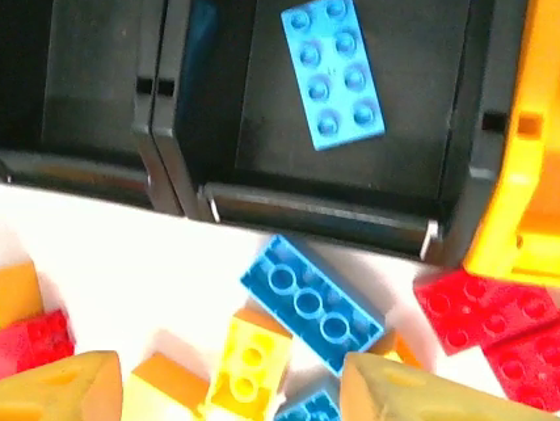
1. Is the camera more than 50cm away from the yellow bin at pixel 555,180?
No.
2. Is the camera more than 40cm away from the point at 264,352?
No.
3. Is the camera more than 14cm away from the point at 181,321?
Yes.
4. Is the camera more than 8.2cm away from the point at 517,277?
Yes.
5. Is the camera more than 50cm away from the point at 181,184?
No.
